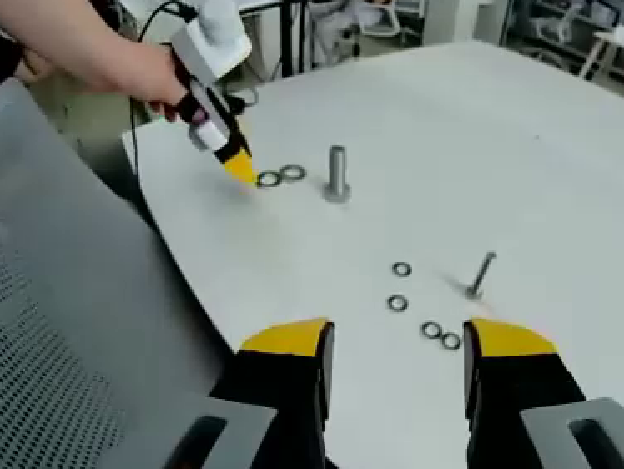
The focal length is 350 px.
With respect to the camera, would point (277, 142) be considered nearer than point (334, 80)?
Yes

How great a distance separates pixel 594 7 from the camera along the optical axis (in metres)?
2.77

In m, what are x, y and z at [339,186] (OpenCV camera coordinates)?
(0.032, -0.056, 0.409)

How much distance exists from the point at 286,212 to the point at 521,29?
4418mm

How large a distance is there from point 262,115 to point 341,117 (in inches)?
5.44

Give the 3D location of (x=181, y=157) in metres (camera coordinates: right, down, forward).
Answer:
(-0.201, -0.106, 0.501)

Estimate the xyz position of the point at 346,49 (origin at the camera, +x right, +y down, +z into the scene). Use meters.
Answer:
(0.215, -1.341, 2.314)

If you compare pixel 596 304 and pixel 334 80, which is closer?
pixel 596 304

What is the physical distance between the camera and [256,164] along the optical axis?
482 mm

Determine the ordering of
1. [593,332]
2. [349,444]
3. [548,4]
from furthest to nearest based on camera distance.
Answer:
[548,4] > [593,332] > [349,444]

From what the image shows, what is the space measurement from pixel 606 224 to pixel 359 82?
0.55m

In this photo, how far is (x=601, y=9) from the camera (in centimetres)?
270.7

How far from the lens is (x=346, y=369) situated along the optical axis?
10.73 inches

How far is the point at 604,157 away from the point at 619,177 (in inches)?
2.50

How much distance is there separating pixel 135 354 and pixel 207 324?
86mm

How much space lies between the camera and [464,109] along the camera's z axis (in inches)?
23.65

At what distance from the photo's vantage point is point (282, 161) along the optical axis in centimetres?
48.5

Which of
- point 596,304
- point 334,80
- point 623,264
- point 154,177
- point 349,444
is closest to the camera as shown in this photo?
point 349,444

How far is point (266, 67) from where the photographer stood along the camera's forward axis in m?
2.25

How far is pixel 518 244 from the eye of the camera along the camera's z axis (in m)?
0.35

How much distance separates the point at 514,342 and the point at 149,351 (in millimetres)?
272

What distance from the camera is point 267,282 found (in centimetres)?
34.0
